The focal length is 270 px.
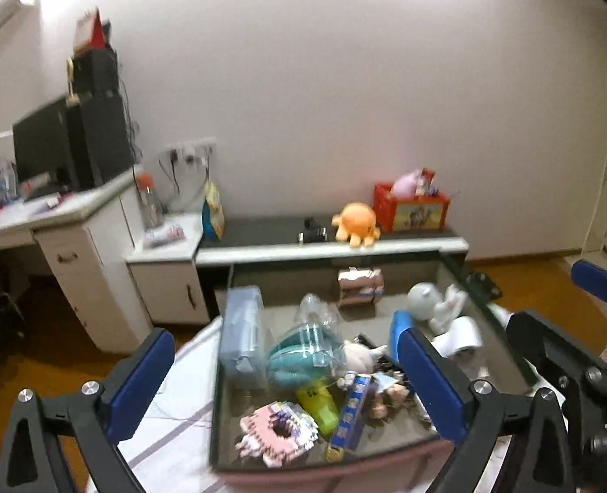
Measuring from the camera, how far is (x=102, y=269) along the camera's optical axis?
2.443 ft

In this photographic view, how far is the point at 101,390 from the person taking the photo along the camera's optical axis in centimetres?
5.9

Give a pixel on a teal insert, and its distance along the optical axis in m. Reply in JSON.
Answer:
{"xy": [304, 354], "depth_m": 0.197}

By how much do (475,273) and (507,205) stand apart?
51.8cm

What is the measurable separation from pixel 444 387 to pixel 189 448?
210 millimetres

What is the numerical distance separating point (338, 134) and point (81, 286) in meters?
1.25

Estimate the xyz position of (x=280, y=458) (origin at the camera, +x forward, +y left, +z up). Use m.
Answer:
(0.152, 0.014, -0.153)

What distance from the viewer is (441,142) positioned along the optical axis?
3.881ft

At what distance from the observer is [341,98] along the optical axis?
104.8 cm

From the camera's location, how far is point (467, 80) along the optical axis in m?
1.01

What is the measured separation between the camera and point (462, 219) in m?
1.42

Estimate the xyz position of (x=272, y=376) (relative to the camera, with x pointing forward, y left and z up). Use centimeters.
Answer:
(20.1, 2.4, -10.6)

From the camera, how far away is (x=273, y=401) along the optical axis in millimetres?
212

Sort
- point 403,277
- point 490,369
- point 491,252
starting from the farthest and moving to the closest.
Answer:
point 491,252
point 403,277
point 490,369

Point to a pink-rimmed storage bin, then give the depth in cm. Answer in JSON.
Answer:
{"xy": [334, 468], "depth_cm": 12.9}

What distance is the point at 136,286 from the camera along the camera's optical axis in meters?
0.97

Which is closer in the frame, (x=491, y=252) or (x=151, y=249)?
(x=151, y=249)

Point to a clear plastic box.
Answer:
(242, 336)

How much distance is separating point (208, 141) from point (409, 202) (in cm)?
91.5

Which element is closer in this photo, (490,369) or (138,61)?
(490,369)
